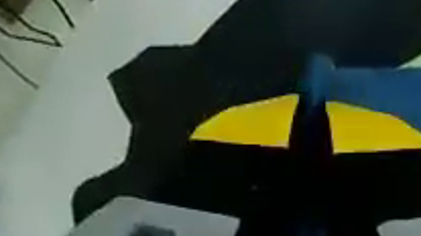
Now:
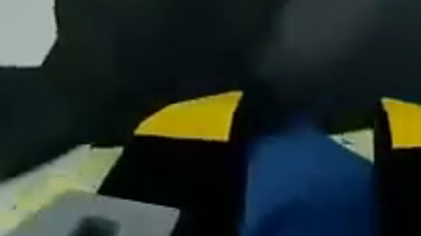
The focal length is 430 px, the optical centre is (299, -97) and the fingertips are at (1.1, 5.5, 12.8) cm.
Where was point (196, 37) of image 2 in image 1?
[234, 75]
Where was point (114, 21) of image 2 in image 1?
[173, 91]
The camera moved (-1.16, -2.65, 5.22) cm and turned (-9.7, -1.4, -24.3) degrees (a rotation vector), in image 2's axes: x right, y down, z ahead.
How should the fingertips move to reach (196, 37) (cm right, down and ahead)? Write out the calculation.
Match in image 1: (234, 75)
Lens distortion: large, but it mostly cancels out here
With the camera's turn undone = (234, 75) rotated by (9.7, 1.4, 24.3) degrees = (200, -40)
Parallax in y = -40 - 37 = -77 px
Pixels from centre = -40 - (-97) = 57 px
Depth = (focal length * move down - pixels from centre * move ahead) / parallax = (430 * (-2.65) - 57 * 5.22) / (-77) = (-1139.5 - 297.54) / (-77) = -1437.04 / (-77) = 18.7 cm
Right of the camera: about -4.8 cm
Down from the camera: about 6.2 cm
Offset = (right, down, depth) - fingertips = (-4.8, 6.2, 18.7) - (1.1, 5.5, 12.8) = (-5.9, 0.7, 5.9) cm
Between the fingers? no
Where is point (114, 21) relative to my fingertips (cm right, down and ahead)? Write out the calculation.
Match in image 1: (173, 91)
Lens distortion: large, but it mostly cancels out here
With the camera's turn undone = (173, 91) rotated by (9.7, 1.4, 24.3) degrees = (142, -51)
Parallax in y = -51 - 21 = -72 px
Pixels from centre = -51 - (-97) = 46 px
Depth = (focal length * move down - pixels from centre * move ahead) / parallax = (430 * (-2.65) - 46 * 5.22) / (-72) = (-1139.5 - 240.12) / (-72) = -1379.62 / (-72) = 19.2 cm
Right of the camera: about -9.1 cm
Down from the camera: about 5.8 cm
Offset = (right, down, depth) - fingertips = (-9.1, 5.8, 19.2) - (1.1, 5.5, 12.8) = (-10.2, 0.3, 6.4) cm
Between the fingers? no
